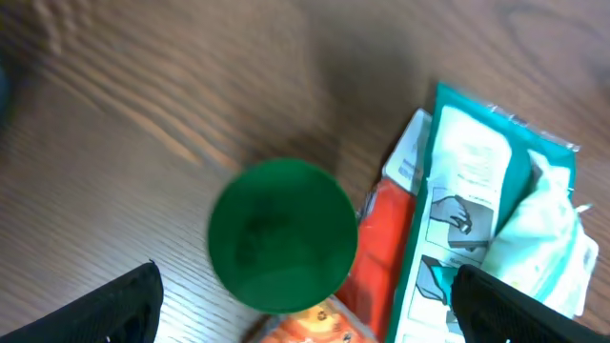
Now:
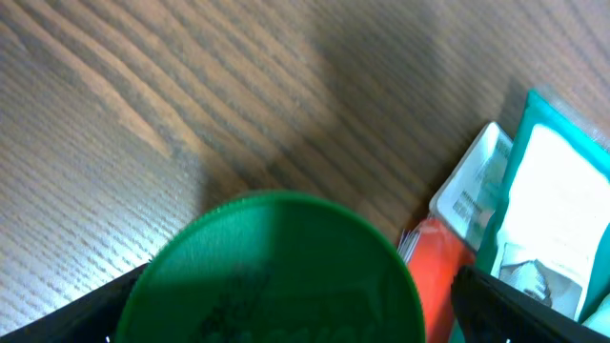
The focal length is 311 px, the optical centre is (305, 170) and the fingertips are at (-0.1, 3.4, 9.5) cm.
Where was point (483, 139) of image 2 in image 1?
[414, 122]
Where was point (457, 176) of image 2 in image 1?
[397, 150]
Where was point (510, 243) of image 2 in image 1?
[437, 187]
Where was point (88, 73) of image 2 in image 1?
[140, 119]
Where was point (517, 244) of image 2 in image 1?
[441, 187]
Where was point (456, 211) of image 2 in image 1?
[400, 174]
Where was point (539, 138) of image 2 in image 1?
[448, 114]
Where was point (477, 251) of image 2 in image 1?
[416, 196]
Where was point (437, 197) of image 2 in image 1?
[386, 166]
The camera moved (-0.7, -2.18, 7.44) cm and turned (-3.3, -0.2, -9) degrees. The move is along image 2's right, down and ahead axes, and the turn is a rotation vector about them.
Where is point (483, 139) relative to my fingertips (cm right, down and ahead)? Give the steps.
In image 1: (414, 122)
Lens distortion: small
Corrected for the turn = (414, 122) rotated by (3.3, 0.2, 9) degrees = (424, 121)
Parallax in x = 424 - 483 = -59 px
Pixels from centre = 424 - 305 = 119 px
Depth = (focal length * move right - pixels from centre * move ahead) / parallax = (311 * (-0.7) - 119 * 7.44) / (-59) = (-217.7 - 885.36) / (-59) = -1103.06 / (-59) = 18.7 cm
Right of the camera: about 10.9 cm
Down from the camera: about -1.9 cm
Offset = (right, down, depth) - fingertips = (10.9, -1.9, 18.7) - (-0.1, 3.4, 9.5) = (11.0, -5.3, 9.2) cm
Between the fingers? no
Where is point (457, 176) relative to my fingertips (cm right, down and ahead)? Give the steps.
In image 1: (397, 150)
Lens distortion: small
Corrected for the turn = (397, 150) rotated by (3.3, 0.2, 9) degrees = (402, 147)
Parallax in x = 402 - 457 = -55 px
Pixels from centre = 402 - 305 = 97 px
Depth = (focal length * move right - pixels from centre * move ahead) / parallax = (311 * (-0.7) - 97 * 7.44) / (-55) = (-217.7 - 721.68) / (-55) = -939.38 / (-55) = 17.1 cm
Right of the camera = (x - centre x) * depth / focal length = (457 - 305) * 17.1 / 311 = 8.4 cm
Down from the camera = (y - centre y) * depth / focal length = (176 - 170) * 17.1 / 311 = 0.3 cm
Offset = (right, down, depth) - fingertips = (8.4, 0.3, 17.1) - (-0.1, 3.4, 9.5) = (8.5, -3.1, 7.6) cm
Between the fingers? no
